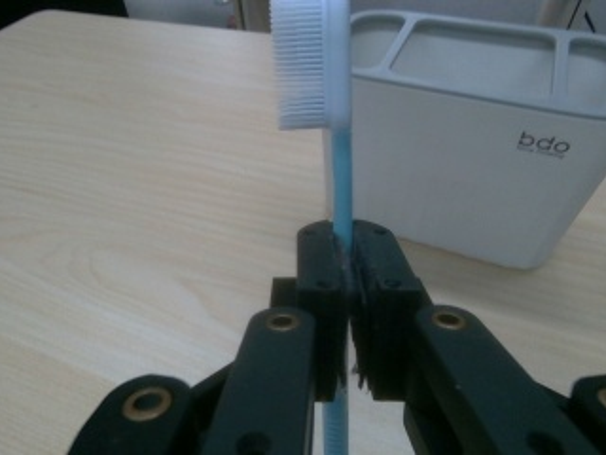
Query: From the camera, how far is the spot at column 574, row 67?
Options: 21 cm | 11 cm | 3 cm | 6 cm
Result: 21 cm
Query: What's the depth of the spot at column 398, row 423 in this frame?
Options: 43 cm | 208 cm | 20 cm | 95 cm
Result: 20 cm
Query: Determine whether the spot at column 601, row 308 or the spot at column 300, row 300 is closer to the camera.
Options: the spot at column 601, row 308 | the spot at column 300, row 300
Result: the spot at column 300, row 300
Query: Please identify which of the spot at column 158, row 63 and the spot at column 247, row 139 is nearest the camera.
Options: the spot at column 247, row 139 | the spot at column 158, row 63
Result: the spot at column 247, row 139
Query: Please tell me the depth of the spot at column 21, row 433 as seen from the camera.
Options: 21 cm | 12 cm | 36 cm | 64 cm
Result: 21 cm
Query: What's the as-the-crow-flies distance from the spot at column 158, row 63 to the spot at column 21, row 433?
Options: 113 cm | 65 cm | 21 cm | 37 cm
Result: 37 cm
